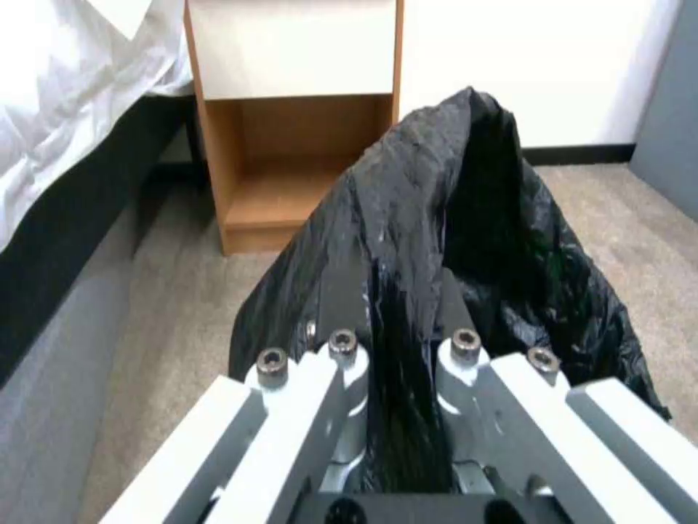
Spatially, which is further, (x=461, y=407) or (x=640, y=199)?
(x=640, y=199)

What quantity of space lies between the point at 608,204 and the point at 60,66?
1191 millimetres

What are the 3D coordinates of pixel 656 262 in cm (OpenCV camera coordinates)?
(70.5, 0.3, 80.7)

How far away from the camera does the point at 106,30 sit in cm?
40.3

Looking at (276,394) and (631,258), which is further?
(631,258)

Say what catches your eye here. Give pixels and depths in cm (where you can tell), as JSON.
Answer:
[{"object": "trash bin", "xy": [466, 239]}, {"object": "nightstand", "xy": [291, 131], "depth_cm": 103.8}]

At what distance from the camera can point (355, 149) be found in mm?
1066

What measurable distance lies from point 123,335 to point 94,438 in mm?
184

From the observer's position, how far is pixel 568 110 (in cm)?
108.0

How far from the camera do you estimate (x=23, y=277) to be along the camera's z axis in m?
0.372

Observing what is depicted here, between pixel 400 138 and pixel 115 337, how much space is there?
0.672 meters

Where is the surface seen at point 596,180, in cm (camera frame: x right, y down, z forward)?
(75.4, -18.2, 107.4)

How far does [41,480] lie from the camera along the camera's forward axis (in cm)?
38.6

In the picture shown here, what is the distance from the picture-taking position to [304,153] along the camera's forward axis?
1.065m

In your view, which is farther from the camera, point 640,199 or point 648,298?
point 640,199

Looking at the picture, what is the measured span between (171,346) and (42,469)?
0.878 ft

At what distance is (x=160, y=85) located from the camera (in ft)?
2.101

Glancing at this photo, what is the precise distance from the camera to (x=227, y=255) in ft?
2.739
